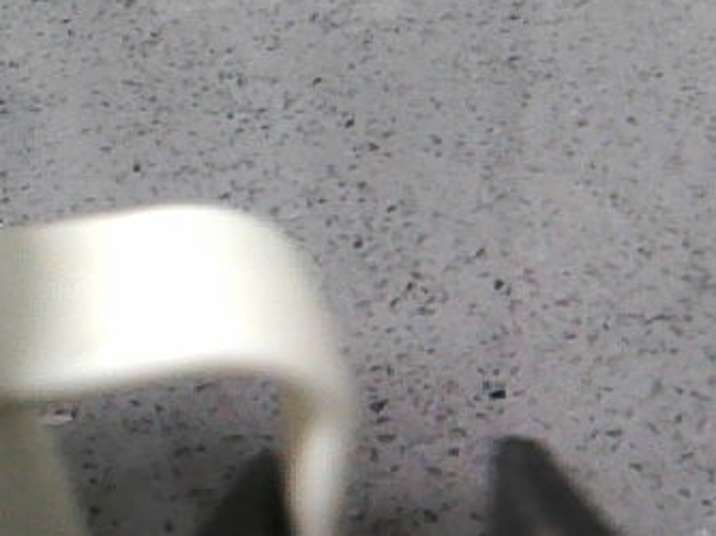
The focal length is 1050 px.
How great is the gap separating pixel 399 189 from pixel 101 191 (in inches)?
2.46

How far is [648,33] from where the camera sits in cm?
26.2

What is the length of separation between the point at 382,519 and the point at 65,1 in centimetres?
17.9

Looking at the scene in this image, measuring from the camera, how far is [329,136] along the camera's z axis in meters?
0.23

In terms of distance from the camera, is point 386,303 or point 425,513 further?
point 386,303

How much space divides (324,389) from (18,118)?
17.7cm

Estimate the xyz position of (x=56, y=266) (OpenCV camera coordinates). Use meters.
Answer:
(-0.025, 0.000, 0.089)

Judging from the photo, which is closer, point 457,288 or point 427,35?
point 457,288

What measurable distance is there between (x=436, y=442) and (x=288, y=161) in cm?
8.0

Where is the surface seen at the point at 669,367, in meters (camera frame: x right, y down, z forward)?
(0.054, 0.017, 0.184)

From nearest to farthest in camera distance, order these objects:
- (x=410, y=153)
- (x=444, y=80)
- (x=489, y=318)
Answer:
1. (x=489, y=318)
2. (x=410, y=153)
3. (x=444, y=80)

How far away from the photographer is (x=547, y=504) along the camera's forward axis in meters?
0.10

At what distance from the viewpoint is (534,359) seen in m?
0.19

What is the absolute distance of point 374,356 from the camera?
0.19 meters

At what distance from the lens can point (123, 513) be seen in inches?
6.50

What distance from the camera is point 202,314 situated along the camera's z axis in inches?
3.34

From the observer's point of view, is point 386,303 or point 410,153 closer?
point 386,303

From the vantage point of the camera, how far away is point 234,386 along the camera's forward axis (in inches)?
7.20

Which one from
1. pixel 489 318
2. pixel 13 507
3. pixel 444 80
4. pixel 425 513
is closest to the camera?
pixel 13 507

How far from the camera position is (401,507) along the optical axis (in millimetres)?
165

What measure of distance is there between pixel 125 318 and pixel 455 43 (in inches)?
7.51

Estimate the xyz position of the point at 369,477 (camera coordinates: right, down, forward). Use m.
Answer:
(0.002, 0.033, 0.169)

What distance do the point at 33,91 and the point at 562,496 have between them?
19.0 centimetres
